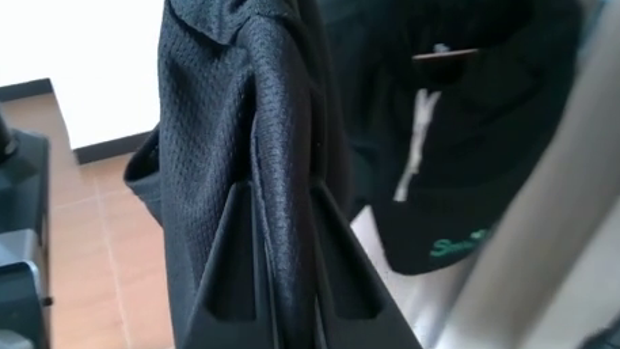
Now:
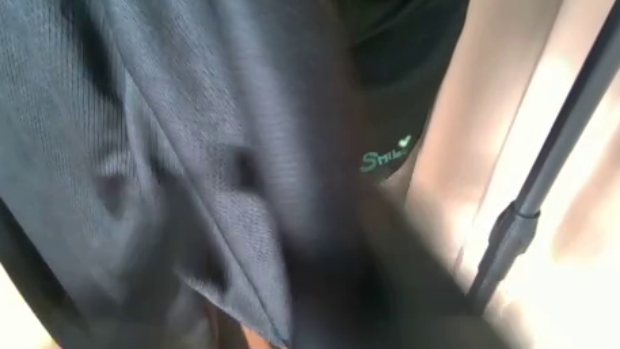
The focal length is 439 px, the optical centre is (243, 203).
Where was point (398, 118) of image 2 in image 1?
[474, 212]
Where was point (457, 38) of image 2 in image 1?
[544, 151]
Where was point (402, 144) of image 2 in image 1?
[474, 236]
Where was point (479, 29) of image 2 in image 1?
[566, 144]
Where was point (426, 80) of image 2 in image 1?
[510, 184]
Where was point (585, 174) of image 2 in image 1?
out of view
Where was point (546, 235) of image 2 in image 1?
hidden
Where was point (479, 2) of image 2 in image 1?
[570, 121]
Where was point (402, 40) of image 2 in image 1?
[493, 148]
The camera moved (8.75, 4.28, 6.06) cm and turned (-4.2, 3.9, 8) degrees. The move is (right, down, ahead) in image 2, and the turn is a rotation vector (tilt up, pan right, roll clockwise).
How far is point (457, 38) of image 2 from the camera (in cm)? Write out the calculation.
Match in image 1: (544, 151)
Lens distortion: small
Without the rotation = (544, 151) rotated by (4.2, -3.9, -8) degrees = (494, 83)
Parallax in y = 83 − 38 = 45 px
Pixels from centre = 83 − 203 = -120 px
Depth = (focal length × move down − pixels from centre × move ahead) / parallax = (439 × 4.28 − (-120) × 6.06) / 45 = (1878.92 − (-727.2)) / 45 = 2606.12 / 45 = 57.9 cm
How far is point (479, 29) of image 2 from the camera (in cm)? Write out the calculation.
Match in image 1: (566, 144)
Lens distortion: too large to triangulate
Estimated depth ≈ 58.8 cm
